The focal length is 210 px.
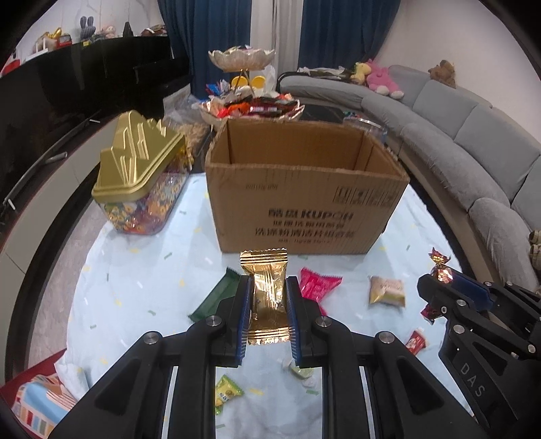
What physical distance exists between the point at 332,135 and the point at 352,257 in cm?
19.7

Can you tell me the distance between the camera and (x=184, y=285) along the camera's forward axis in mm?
264

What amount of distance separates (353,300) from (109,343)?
346mm

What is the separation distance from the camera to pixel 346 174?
0.19m

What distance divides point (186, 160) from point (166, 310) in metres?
0.31

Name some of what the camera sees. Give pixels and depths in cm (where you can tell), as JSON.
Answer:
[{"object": "dark green bar", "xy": [216, 296]}, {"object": "beige packet", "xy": [386, 290], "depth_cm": 23.5}, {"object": "tiered snack dish", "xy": [241, 60], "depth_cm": 40.6}, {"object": "open cardboard box", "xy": [304, 203], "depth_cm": 22.4}, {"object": "pale blue cloth", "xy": [142, 270], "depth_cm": 27.3}, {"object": "pink packet", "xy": [316, 283], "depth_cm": 24.6}]

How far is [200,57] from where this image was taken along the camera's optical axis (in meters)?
1.70

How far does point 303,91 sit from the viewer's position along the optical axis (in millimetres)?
1507

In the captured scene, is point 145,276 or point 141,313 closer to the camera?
point 141,313

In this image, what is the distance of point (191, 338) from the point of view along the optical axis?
0.07 meters

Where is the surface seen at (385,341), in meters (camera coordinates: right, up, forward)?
(0.044, -0.042, 0.061)

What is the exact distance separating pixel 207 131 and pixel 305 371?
2.157 ft

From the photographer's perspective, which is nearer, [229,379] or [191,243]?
[229,379]

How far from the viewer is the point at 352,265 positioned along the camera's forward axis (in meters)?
0.29

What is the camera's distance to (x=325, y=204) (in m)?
0.23

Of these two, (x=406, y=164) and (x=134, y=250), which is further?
(x=406, y=164)

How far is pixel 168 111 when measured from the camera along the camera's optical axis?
0.42 meters

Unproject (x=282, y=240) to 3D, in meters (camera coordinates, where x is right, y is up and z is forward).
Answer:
(0.020, -0.014, 0.276)
